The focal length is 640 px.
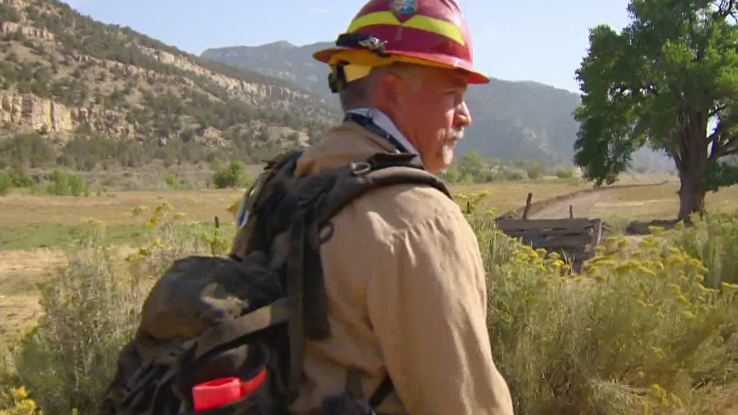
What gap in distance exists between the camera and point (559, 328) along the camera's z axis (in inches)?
169

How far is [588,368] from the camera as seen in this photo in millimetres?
4160

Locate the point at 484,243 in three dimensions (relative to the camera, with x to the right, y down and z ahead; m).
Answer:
(0.90, 0.28, 4.97)

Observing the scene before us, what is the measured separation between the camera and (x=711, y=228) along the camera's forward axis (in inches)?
284

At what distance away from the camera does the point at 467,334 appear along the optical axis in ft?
4.17

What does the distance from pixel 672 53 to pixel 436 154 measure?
22.4 meters

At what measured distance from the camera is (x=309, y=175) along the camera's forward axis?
1.59 meters

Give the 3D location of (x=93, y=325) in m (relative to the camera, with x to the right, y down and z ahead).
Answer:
(-1.93, 0.83, 4.65)

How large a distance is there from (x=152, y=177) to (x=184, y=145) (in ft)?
47.8

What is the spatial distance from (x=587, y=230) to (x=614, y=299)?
641cm

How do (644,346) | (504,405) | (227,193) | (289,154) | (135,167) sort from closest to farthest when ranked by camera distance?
(504,405)
(289,154)
(644,346)
(227,193)
(135,167)

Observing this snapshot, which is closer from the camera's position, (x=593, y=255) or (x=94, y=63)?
(x=593, y=255)

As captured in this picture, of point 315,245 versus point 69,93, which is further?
point 69,93

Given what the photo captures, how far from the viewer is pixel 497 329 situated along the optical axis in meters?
4.35

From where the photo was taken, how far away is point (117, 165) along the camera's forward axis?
66741mm

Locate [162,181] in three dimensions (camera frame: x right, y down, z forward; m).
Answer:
(-18.99, -2.40, 60.14)

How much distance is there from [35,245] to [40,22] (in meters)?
70.7

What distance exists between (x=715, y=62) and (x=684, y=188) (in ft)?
15.0

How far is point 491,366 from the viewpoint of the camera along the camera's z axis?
130cm

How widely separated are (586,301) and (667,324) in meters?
0.57

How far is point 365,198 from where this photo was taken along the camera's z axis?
1.36 metres

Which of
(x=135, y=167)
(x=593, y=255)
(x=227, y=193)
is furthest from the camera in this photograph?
(x=135, y=167)
